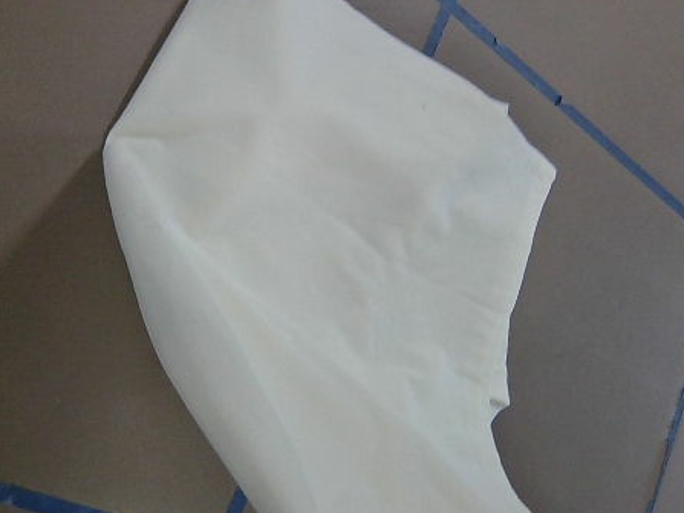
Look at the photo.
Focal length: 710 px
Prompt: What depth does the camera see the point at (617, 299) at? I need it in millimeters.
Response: 613 millimeters

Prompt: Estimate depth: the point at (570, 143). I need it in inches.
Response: 22.8 inches

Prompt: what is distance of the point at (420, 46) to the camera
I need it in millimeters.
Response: 494 millimeters

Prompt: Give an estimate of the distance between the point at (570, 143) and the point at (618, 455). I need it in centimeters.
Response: 26.9 centimeters

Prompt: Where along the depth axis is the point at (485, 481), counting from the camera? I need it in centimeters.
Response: 50.0 centimeters

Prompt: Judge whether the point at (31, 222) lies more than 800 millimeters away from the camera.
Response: no

